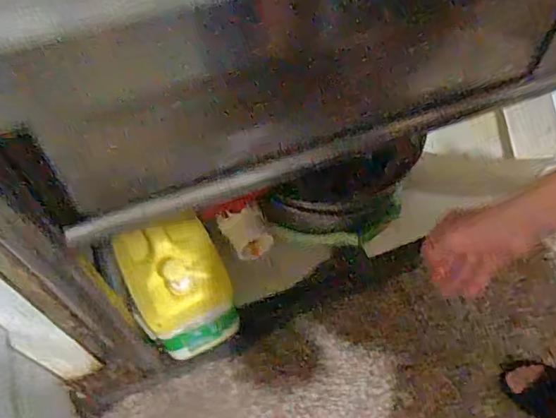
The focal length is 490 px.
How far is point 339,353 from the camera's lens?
36.79 inches

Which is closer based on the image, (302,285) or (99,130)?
(99,130)

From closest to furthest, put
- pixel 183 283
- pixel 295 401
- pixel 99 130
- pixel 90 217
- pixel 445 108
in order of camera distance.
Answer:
pixel 99 130, pixel 90 217, pixel 445 108, pixel 183 283, pixel 295 401

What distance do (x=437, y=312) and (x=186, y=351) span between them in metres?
0.482

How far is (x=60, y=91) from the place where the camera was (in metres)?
0.367

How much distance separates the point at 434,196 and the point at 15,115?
0.786 metres

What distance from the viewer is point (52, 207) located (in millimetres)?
428

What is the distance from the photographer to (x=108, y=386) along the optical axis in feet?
2.764

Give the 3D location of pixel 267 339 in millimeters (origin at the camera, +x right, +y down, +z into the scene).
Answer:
(-20, 249, 935)

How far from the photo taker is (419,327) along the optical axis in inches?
37.07

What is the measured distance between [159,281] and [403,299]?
51.0 centimetres

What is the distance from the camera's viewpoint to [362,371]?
0.921 m

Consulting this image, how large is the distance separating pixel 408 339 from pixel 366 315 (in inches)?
3.56

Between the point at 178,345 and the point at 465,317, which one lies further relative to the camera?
the point at 465,317

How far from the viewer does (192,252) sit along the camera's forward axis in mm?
674

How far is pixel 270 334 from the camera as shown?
0.939 meters

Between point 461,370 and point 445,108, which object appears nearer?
point 445,108

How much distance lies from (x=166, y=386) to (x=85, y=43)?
694 mm

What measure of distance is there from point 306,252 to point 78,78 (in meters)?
0.658

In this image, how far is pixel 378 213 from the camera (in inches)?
32.38

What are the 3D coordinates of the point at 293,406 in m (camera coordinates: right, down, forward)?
(0.028, 0.356, 0.881)

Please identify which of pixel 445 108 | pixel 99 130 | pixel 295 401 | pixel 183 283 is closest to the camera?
pixel 99 130

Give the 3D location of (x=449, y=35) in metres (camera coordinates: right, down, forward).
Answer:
(0.160, -0.162, 0.457)
